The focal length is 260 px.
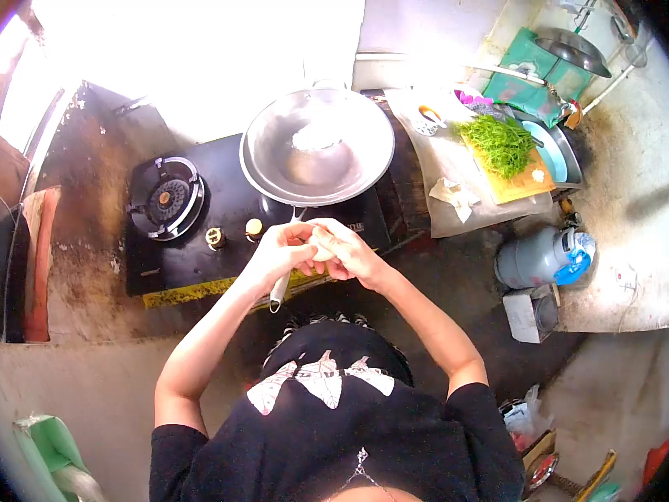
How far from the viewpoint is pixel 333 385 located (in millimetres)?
233

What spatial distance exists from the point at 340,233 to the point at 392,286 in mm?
107

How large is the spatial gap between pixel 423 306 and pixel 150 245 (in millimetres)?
660

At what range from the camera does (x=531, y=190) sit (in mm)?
667

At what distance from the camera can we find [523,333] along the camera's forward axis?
3.887 feet

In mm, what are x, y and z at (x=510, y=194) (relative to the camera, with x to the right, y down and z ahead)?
(546, -178, 646)

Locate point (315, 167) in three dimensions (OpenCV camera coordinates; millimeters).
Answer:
(-46, -208, 616)

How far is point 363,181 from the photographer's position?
20.56 inches

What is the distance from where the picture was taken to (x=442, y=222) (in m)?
0.625

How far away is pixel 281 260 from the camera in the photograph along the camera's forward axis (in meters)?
0.314

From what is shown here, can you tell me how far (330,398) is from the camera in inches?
8.37

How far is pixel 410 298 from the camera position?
1.171 ft

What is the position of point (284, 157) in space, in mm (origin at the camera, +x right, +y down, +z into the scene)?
(-129, -242, 624)

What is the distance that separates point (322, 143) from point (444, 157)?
1.173 feet

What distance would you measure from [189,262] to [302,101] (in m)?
0.490

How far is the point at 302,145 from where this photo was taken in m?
0.636
